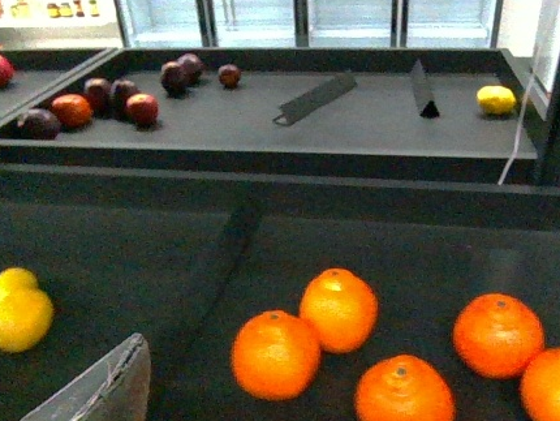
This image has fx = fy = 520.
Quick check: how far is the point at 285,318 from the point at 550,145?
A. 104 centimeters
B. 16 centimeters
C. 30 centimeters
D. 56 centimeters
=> D
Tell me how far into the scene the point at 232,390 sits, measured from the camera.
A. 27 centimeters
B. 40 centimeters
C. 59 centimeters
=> C
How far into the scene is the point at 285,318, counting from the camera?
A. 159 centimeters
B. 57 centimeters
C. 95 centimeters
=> B
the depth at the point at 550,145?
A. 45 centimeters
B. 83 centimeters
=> B
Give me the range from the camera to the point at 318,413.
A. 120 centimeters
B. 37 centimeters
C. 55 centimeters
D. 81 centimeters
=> C
